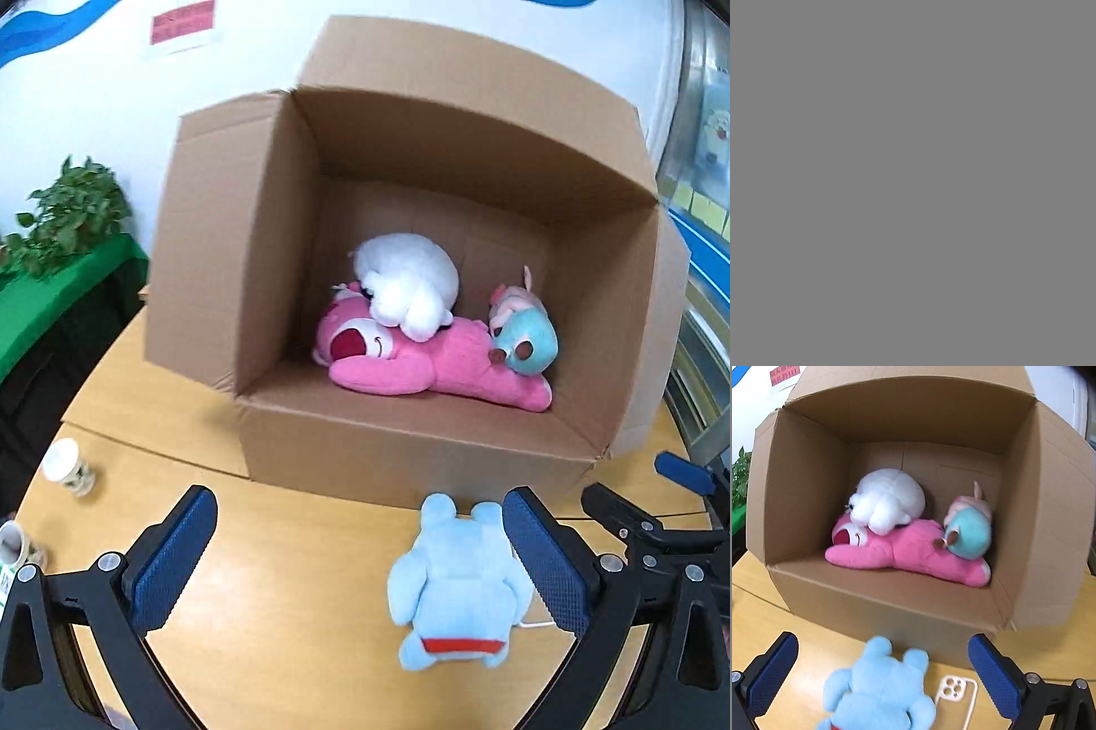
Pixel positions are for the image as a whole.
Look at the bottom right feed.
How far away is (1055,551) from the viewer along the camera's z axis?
0.784ft

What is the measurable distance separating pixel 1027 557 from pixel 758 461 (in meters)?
0.541

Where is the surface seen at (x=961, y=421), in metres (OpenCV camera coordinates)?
(0.105, -0.258, 0.350)

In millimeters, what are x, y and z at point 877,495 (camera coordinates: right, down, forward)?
(-75, -112, 419)

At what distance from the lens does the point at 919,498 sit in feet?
1.527

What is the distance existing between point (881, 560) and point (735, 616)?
47.3cm

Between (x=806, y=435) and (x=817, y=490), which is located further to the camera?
(x=817, y=490)

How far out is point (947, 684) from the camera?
0.322 metres

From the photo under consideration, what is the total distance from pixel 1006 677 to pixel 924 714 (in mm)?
263

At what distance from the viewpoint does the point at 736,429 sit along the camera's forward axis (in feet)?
3.050

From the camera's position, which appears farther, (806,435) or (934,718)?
(806,435)

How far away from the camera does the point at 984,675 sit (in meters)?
0.087

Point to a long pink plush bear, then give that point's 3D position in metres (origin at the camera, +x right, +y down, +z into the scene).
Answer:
[907,549], at (-0.012, 0.003, 0.414)

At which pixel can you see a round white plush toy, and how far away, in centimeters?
[888,501], 41.5 centimeters

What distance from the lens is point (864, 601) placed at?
0.293 metres

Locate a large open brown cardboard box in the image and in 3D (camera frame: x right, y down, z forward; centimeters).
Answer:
[881,606], at (-4.7, 8.5, 28.8)

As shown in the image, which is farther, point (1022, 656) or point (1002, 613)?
point (1022, 656)

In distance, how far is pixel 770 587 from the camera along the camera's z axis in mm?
489

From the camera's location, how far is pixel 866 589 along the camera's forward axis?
31.2 centimetres

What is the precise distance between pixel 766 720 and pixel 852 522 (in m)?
0.486
